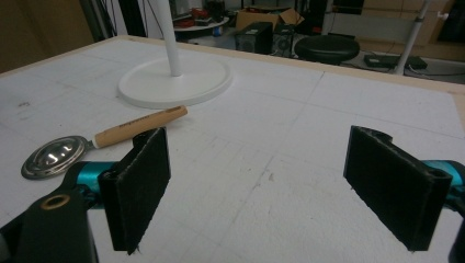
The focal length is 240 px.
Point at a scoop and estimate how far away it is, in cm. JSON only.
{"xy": [60, 152], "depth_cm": 28.6}
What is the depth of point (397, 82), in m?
0.41
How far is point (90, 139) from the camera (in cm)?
31.6
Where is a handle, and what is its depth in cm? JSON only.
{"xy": [122, 133], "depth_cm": 30.1}
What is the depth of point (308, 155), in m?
0.27
